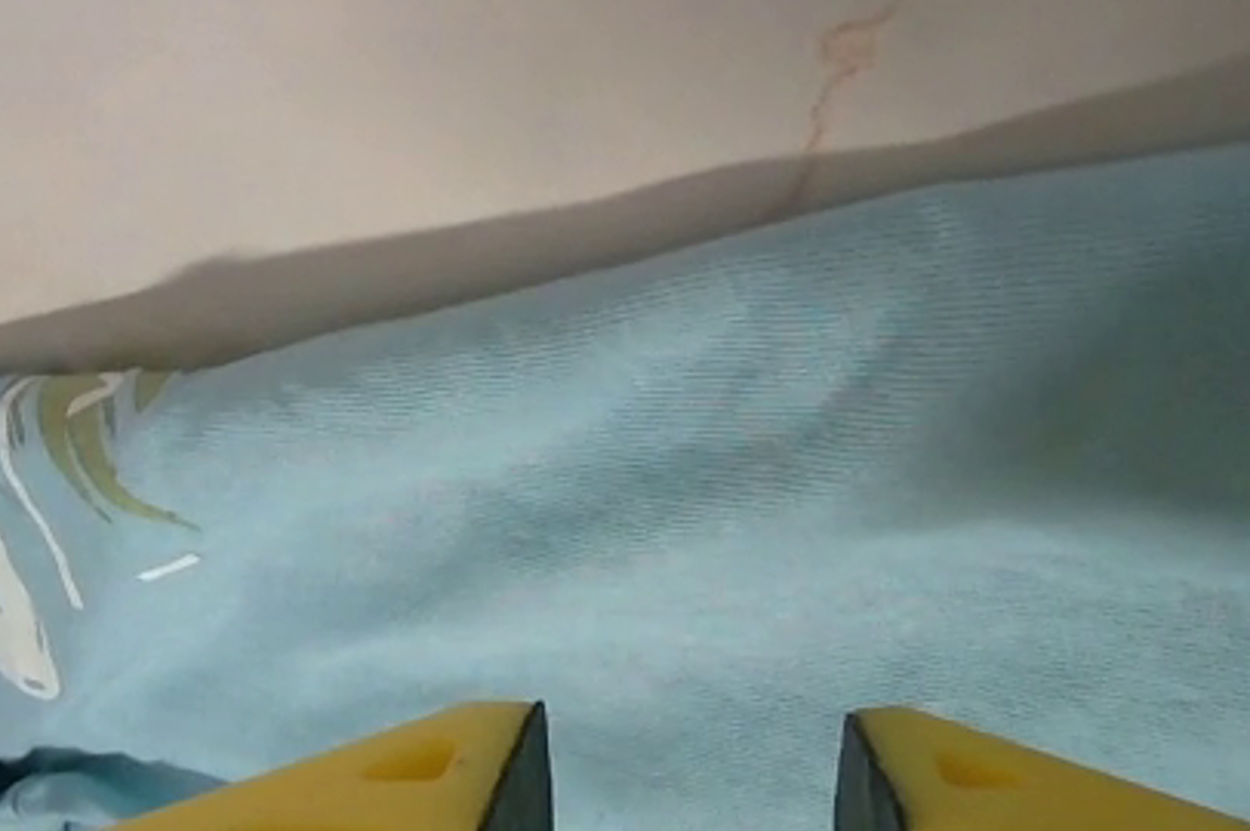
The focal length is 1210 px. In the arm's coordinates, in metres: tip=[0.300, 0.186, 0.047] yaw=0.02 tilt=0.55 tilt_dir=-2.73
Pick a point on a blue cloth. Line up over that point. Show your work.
Blue cloth: at (1226, 478)
Spot straight below the gripper: (852, 509)
Error right in the image: about 0.028 m
Error up in the image: about 0.017 m
Image right, in the arm's axes = (cos(yaw), sin(yaw)) = (cos(0.02), sin(0.02)) = (1.000, 0.020)
Image up, in the arm's axes = (-sin(yaw), cos(yaw)) = (-0.020, 1.000)
Move = error right * image right + error up * image up = 0.028 * (1.000, 0.020) + 0.017 * (-0.020, 1.000) = (0.028, 0.018) m
New position = tip + move = (0.300, 0.186) + (0.028, 0.018) = (0.328, 0.204) m
Distance to move = sqrt(0.028^2 + 0.018^2) = 0.033 m
Lined up before moving (within 0.02 m)? 0.033 >= 0.02, so no
